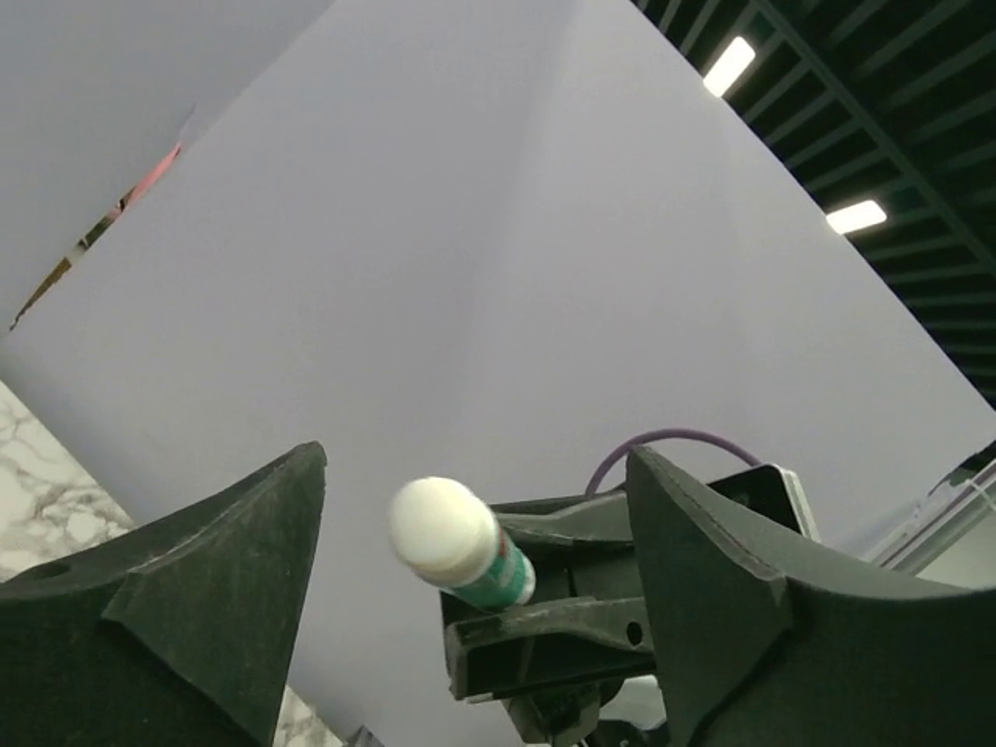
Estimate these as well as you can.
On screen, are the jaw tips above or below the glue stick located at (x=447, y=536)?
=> Above.
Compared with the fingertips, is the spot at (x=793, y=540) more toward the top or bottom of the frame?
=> Bottom.
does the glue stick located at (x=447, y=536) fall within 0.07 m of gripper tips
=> Yep.
